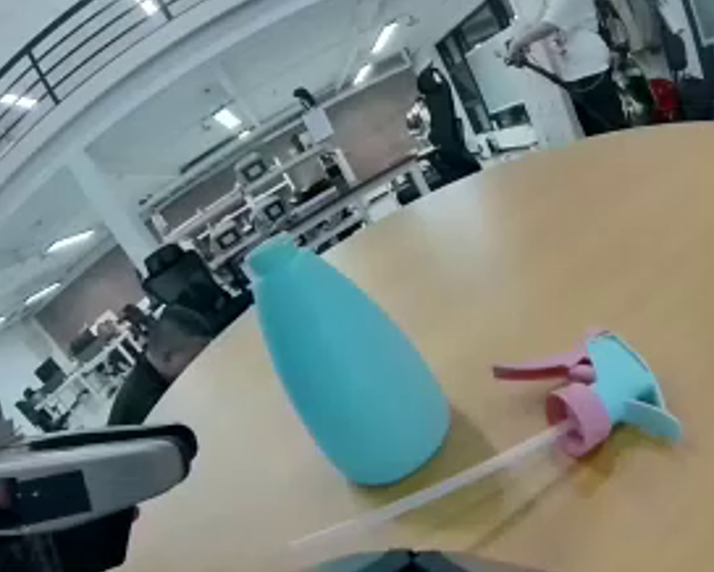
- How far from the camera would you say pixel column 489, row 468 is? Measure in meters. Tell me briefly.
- In camera coordinates, pixel column 489, row 468 has a depth of 0.171 meters.
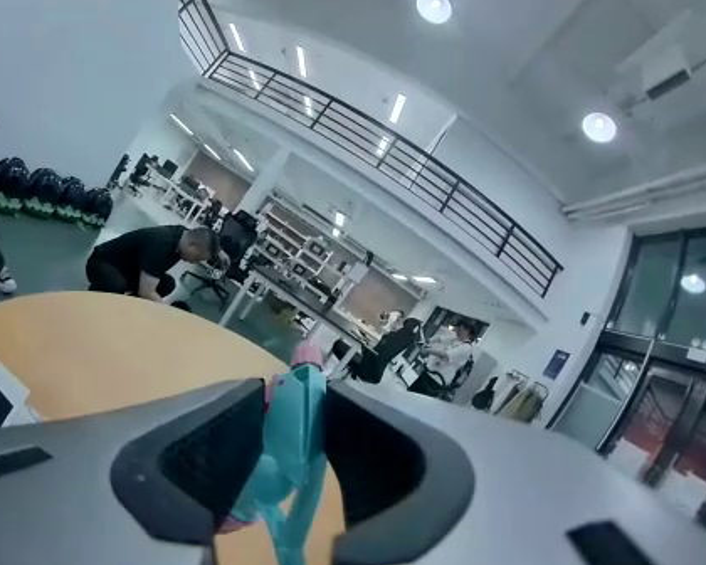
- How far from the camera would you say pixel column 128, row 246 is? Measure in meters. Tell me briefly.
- In camera coordinates, pixel column 128, row 246 has a depth of 1.075 meters.
